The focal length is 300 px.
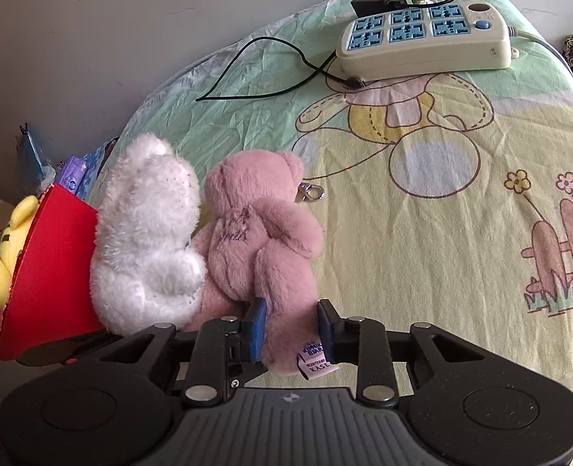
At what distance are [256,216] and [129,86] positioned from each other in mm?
690

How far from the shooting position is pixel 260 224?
18.4 centimetres

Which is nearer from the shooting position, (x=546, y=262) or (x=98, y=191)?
(x=546, y=262)

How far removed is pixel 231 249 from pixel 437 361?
5.35 inches

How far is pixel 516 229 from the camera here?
138 mm

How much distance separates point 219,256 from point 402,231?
11.4 centimetres

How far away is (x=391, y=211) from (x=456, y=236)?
1.83 inches

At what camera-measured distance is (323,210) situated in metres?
0.218

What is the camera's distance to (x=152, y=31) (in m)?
0.488

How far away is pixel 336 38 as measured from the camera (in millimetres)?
335

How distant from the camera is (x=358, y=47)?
240mm

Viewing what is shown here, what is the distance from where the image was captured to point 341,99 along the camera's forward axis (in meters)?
0.268

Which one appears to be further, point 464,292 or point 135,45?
point 135,45

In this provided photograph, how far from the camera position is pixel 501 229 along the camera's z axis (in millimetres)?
143

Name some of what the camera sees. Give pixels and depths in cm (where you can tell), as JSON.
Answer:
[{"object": "white bear", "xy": [147, 236]}, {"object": "bed sheet", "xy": [454, 231], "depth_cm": 15.9}, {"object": "beige power strip", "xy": [426, 37], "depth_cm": 20.1}, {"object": "pink plush bear", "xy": [259, 231], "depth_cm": 18.0}, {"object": "red container", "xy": [45, 267], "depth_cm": 19.8}, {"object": "yellow plush", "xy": [5, 249]}]

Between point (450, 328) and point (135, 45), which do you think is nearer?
point (450, 328)

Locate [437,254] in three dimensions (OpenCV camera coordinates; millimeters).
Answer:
(88, 12, 159)

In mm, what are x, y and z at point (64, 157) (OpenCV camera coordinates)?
(-888, -301, 939)
